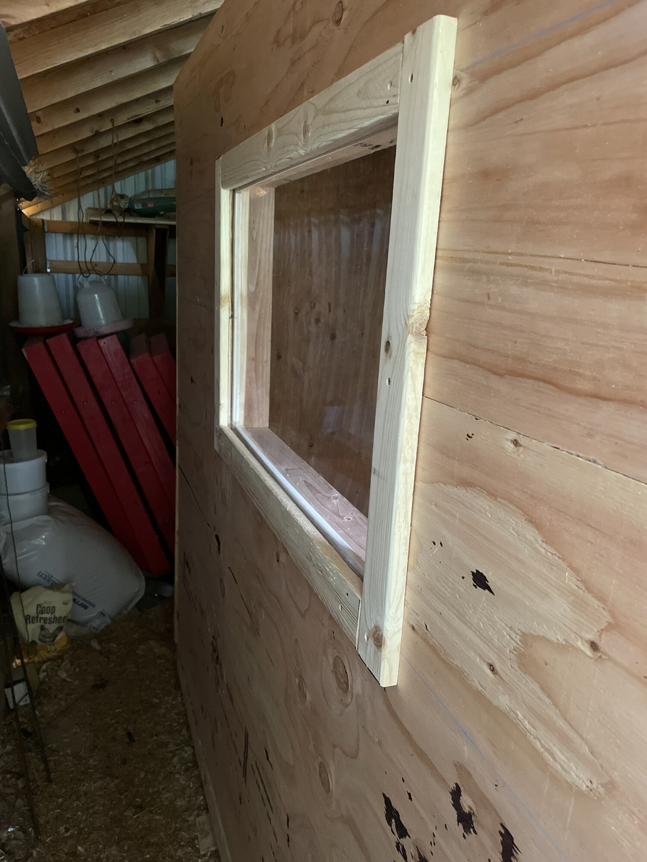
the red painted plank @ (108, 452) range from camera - 2.74 metres
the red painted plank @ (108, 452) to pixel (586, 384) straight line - 2.25 metres
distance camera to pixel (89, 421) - 2.71 metres
